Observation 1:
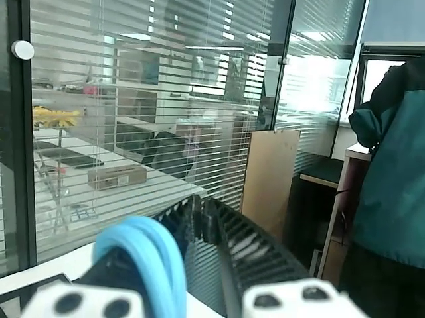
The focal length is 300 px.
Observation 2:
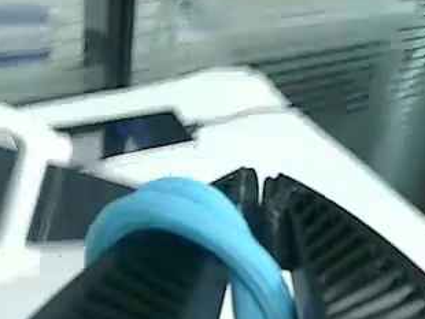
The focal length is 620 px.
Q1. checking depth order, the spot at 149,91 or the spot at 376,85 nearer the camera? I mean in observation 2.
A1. the spot at 149,91

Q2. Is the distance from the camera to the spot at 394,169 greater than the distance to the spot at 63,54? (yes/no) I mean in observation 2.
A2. yes

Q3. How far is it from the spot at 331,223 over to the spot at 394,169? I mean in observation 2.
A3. ~113.6 centimeters

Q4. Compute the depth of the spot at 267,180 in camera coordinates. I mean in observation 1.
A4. ~125.2 centimeters

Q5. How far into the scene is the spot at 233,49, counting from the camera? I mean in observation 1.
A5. ~92.5 centimeters

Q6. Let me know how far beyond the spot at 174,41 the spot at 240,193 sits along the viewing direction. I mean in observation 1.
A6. ~39.6 centimeters

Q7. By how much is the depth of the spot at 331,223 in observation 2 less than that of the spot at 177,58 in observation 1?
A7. 65.9 centimeters

